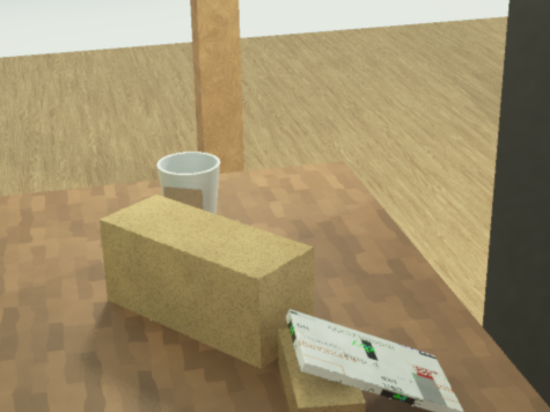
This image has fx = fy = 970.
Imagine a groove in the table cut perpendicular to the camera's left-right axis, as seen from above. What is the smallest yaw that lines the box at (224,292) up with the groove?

51 deg

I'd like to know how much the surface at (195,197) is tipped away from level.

78 deg

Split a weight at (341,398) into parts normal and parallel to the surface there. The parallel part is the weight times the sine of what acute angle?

1 deg

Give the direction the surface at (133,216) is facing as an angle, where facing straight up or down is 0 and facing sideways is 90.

0 deg

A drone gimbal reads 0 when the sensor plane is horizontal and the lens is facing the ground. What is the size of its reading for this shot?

66 deg

